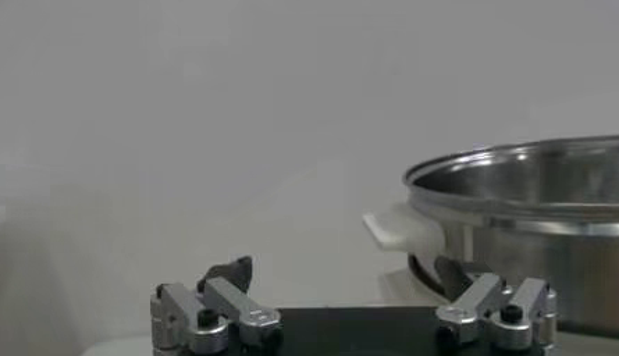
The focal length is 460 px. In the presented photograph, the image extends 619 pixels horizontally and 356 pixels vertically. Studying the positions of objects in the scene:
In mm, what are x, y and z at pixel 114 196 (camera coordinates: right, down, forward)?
(-269, 25, 640)

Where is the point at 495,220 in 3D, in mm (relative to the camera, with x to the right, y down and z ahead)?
(111, 25, 271)

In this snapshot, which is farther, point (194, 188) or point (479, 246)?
point (194, 188)

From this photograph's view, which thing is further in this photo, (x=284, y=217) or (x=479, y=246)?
(x=284, y=217)

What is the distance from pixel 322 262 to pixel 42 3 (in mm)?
512

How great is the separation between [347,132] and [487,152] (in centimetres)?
22.0

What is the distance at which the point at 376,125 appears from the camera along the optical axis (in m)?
0.639

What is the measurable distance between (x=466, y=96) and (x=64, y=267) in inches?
24.24

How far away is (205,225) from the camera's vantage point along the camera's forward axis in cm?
65.2

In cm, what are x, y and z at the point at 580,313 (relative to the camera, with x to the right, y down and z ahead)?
(14.5, 7.2, 24.3)

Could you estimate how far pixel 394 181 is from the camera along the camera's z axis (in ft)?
2.143

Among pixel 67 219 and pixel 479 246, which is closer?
pixel 479 246

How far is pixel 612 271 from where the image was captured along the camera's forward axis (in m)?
0.233

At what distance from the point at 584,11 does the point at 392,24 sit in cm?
27.5

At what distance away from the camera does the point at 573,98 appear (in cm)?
64.4

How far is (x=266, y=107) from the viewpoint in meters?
0.628

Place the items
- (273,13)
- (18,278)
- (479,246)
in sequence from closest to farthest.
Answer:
(479,246)
(273,13)
(18,278)

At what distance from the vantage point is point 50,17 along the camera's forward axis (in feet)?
1.955

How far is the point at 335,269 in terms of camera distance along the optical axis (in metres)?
0.669

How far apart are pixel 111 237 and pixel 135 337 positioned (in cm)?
14.6

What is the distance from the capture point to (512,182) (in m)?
0.463

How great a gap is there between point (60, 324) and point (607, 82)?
0.860 m

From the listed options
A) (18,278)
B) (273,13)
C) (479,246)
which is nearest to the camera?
(479,246)
